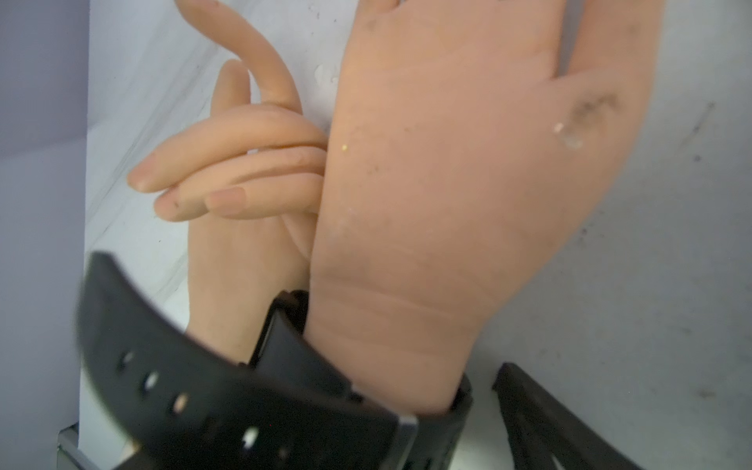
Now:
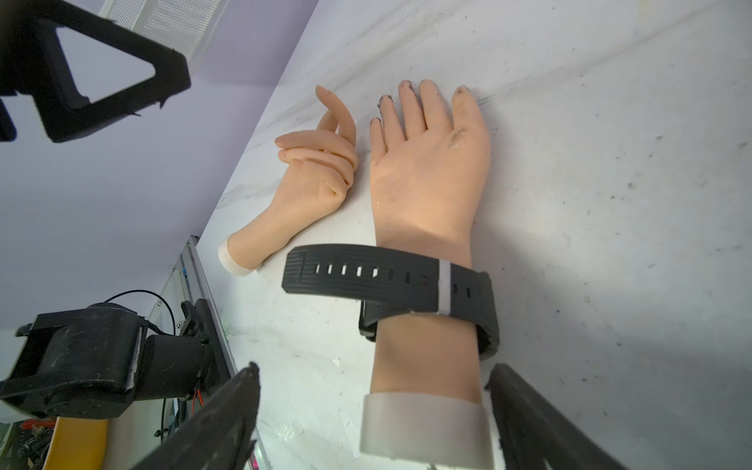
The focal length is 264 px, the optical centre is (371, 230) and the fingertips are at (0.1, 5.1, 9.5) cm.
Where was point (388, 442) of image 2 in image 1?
out of view
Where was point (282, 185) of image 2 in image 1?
[196, 266]
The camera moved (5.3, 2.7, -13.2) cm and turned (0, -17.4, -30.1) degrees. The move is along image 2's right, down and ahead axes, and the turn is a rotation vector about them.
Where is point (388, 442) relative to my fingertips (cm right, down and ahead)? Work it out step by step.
Match in image 1: out of view, so can't triangulate
Depth by eye ≈ 9.1 cm
Right of the camera ≈ 0.6 cm
Down from the camera ≈ 6.8 cm
Offset = (right, down, depth) - fingertips = (0.6, 6.8, 9.1) - (0.1, 5.1, 9.5) = (0.5, 1.7, -0.4) cm
Between the fingers? maybe
